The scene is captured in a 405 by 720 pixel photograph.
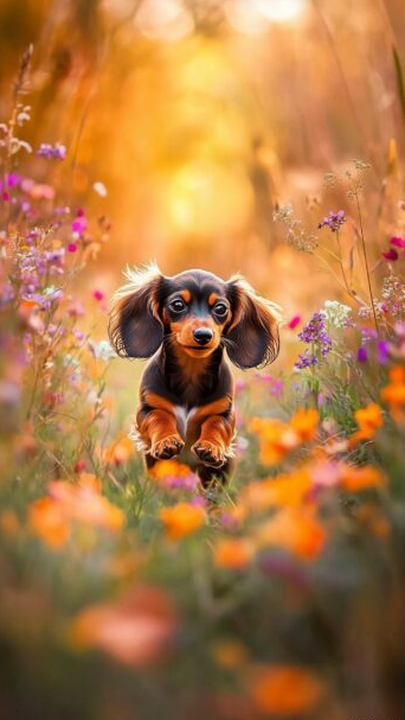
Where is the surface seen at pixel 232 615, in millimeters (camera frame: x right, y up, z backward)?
(57, -478, -1546)

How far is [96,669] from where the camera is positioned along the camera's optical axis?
127 cm

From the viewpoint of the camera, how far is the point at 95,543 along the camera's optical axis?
1.55 meters

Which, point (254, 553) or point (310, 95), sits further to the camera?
point (310, 95)

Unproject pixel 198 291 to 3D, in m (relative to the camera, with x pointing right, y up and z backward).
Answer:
(-0.02, 0.27, -3.25)

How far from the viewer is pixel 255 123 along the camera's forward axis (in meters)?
9.68

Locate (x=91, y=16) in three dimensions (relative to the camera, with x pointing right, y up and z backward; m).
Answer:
(-0.52, 1.60, -3.85)

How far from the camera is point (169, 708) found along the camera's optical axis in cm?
126

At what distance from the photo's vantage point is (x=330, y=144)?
4813mm

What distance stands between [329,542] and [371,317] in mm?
1828

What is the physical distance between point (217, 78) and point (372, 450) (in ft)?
32.3

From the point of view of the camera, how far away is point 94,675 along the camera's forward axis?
50.0 inches

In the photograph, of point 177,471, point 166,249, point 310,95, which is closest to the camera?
point 177,471

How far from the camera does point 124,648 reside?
1.24 m

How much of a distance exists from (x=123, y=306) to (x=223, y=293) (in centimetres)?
46

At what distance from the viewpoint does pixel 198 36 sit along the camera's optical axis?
10343 mm

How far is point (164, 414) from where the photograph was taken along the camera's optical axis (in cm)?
320

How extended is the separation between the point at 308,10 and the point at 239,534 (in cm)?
373

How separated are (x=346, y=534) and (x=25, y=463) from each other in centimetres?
106

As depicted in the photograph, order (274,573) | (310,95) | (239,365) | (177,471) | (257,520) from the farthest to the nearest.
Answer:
(310,95)
(239,365)
(177,471)
(257,520)
(274,573)

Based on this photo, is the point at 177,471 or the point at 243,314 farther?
the point at 243,314

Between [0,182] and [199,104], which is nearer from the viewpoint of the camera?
[0,182]

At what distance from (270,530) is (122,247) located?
25.4 ft
